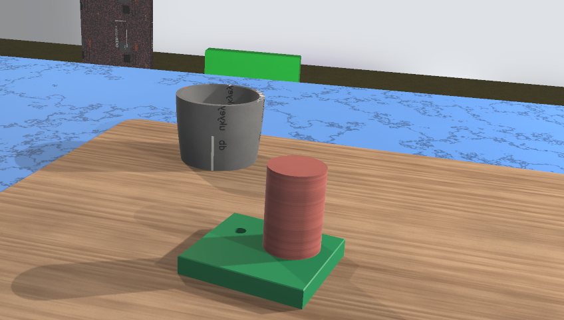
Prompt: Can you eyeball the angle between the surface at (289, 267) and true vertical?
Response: ~90 deg

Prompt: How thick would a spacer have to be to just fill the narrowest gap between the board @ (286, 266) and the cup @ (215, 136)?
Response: ~9.7 centimetres

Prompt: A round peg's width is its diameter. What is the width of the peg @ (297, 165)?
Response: ~3.3 centimetres

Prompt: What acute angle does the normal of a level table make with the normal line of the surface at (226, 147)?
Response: ~84 deg

